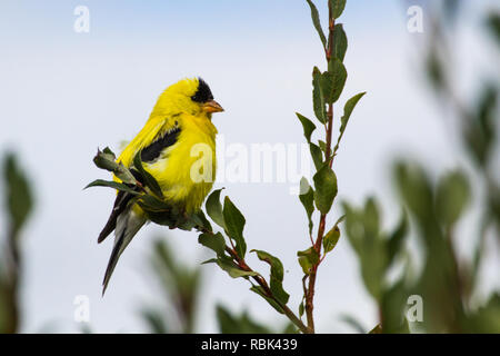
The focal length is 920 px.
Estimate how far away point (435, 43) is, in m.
0.23
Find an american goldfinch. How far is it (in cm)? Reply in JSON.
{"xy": [169, 160], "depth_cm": 46.8}
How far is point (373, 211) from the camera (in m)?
0.25
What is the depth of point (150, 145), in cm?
48.2
